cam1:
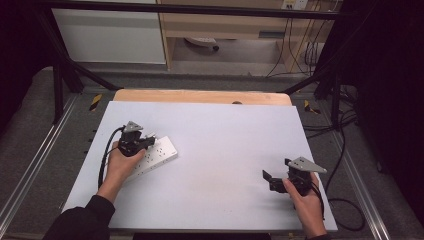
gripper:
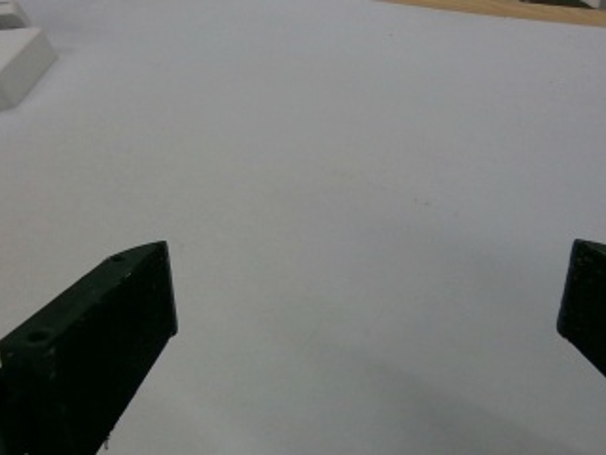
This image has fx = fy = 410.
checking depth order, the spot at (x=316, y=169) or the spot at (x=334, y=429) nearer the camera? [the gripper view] The spot at (x=334, y=429)
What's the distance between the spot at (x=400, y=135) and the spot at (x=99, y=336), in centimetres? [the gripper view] 19.7 cm
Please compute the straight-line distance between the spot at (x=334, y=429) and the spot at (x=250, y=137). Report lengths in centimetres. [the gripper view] 17.1 cm
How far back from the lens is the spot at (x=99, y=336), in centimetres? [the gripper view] 7.1 cm
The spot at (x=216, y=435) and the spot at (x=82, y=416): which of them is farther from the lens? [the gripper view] The spot at (x=216, y=435)
